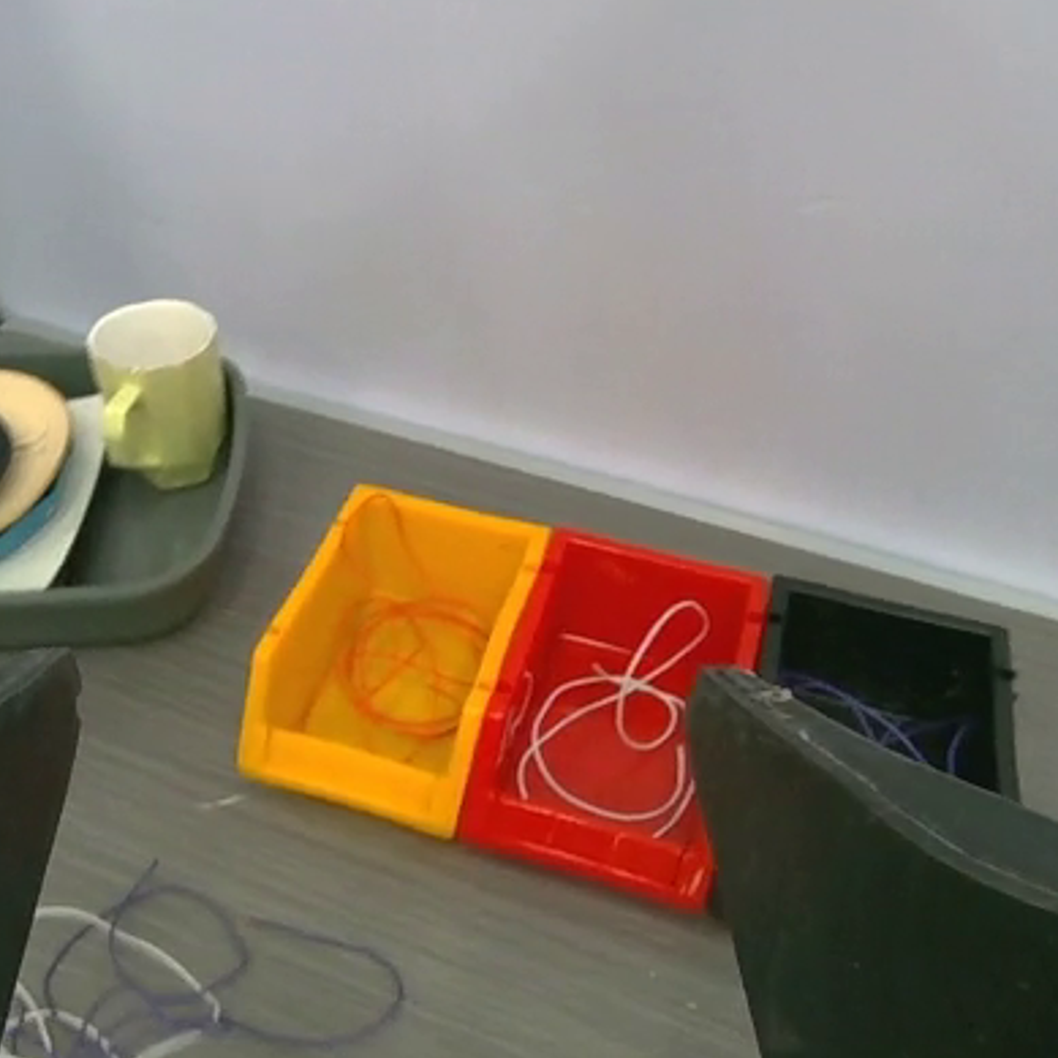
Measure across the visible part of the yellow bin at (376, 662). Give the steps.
Physical size ≈ 12.0 cm
Edge pixels: (279, 612), (496, 685)
Size in the image = √((496 - 279)² + (685 - 612)²) = 229 px
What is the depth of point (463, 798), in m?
0.520
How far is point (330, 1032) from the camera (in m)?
0.484
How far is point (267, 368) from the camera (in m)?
0.867
